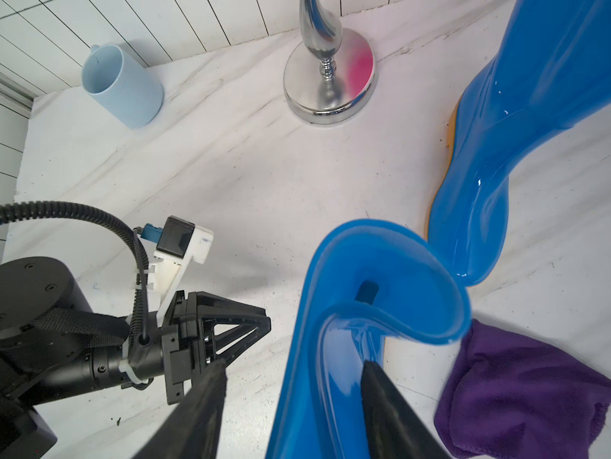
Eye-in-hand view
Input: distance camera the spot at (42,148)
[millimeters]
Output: I'd estimate 537 millimeters.
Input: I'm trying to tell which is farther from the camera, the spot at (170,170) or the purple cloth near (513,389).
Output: The spot at (170,170) lies farther out.
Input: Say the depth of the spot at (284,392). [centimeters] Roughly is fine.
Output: About 9 centimeters from the camera.
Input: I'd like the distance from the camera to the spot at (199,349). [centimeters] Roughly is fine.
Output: 23 centimeters.
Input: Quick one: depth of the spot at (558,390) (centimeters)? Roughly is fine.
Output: Estimated at 25 centimeters.
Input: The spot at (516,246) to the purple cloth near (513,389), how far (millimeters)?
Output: That's roughly 152 millimeters.
